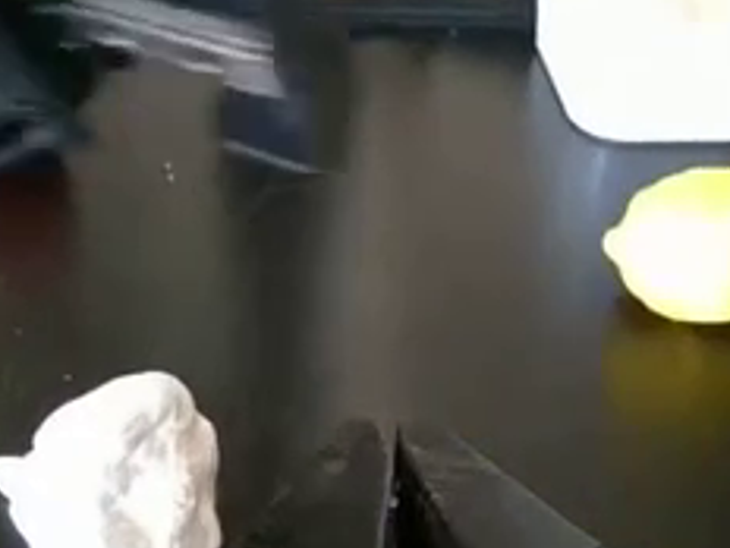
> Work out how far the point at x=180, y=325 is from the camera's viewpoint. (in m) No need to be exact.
0.35 metres
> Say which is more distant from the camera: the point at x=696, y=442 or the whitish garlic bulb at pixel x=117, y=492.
the point at x=696, y=442
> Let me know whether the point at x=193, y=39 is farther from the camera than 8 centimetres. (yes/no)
yes
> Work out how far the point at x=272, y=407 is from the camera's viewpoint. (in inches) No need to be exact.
12 inches
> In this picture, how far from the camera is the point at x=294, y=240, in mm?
392 millimetres
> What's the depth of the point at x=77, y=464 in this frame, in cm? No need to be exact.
24 centimetres
